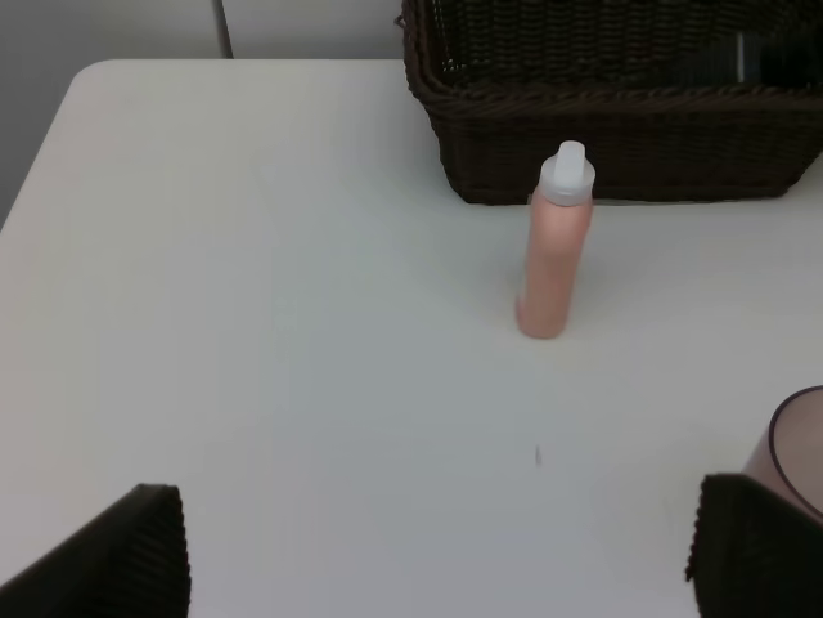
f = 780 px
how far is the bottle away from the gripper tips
That's about 0.291 metres.
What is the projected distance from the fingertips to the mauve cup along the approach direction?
That'd be 0.175 metres.
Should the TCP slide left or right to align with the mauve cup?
Right, I think.
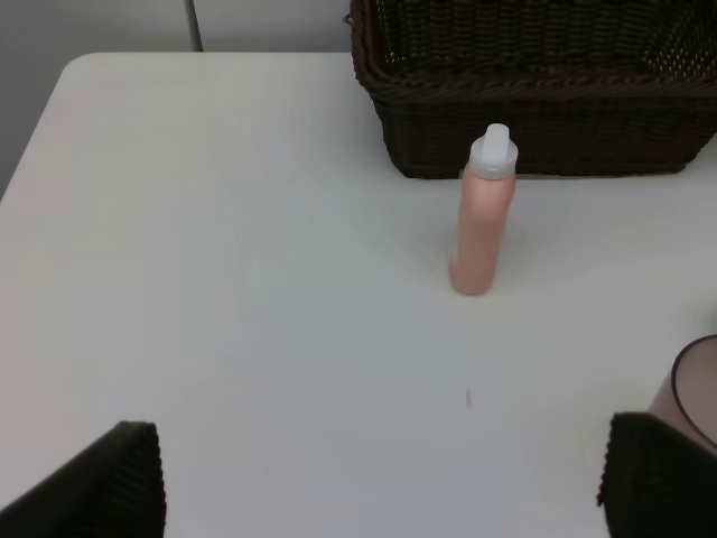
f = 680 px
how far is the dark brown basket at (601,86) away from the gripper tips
That's about 0.397 metres.
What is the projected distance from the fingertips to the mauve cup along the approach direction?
That'd be 0.174 metres.
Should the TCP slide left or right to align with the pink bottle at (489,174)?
Right, I think.
